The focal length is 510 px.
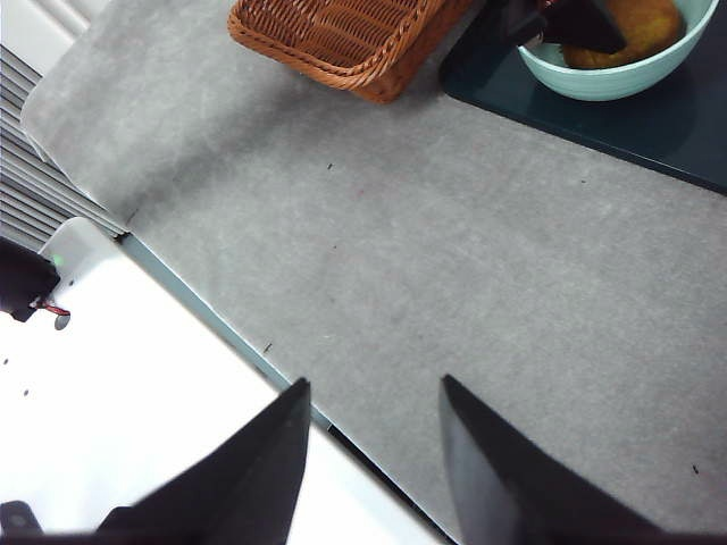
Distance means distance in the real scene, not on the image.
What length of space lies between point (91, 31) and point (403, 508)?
0.703 meters

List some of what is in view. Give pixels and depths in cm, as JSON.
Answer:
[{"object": "bowl", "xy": [612, 76], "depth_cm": 29.8}, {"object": "fruit", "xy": [624, 26], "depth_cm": 31.6}]

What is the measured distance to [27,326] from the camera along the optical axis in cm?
48.8

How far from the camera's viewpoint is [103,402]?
1.371ft

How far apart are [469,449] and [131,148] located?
54.9cm

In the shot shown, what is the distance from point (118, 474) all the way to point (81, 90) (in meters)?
0.473

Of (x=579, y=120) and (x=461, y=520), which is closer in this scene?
(x=461, y=520)

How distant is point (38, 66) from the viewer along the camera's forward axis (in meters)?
1.299

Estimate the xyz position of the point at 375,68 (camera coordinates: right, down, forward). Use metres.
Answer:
(0.002, -0.143, 0.363)

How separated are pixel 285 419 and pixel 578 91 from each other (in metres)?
0.301

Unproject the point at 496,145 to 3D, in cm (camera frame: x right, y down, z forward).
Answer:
(9.1, -9.1, 37.4)

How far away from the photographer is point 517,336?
0.316 metres

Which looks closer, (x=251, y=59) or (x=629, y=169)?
(x=629, y=169)

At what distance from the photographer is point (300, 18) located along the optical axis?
1.603 feet

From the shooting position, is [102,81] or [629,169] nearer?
[629,169]

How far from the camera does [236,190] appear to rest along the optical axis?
1.504 ft

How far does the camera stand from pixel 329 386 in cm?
35.0

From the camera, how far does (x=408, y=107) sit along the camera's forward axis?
42.0cm
